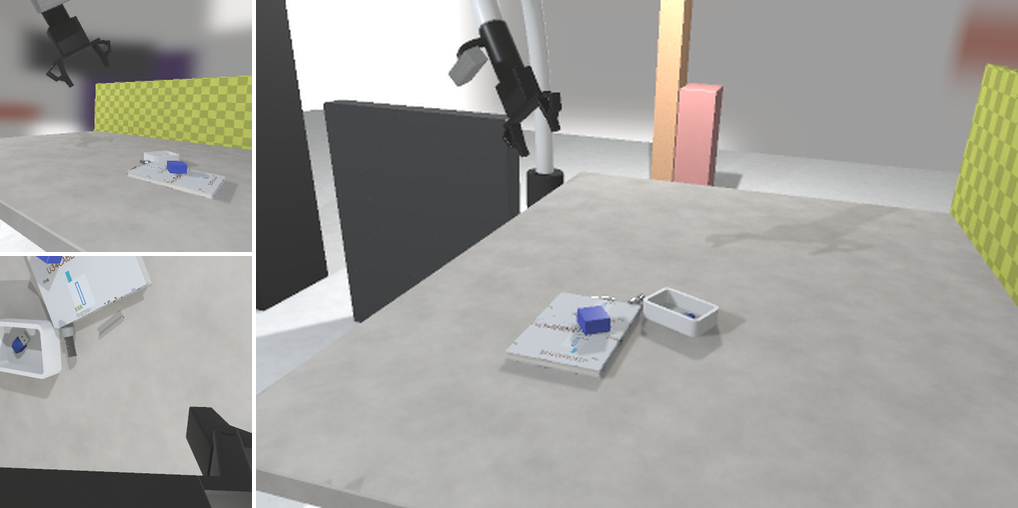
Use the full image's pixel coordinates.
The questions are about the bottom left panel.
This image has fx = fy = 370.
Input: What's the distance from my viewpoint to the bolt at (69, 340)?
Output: 38 cm
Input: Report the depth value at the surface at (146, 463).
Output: 38 cm
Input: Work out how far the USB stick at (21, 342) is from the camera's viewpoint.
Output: 42 cm
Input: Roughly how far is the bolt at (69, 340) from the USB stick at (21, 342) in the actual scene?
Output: 8 cm
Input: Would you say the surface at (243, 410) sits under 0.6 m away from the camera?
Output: Yes
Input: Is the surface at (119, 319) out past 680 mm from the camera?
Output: No
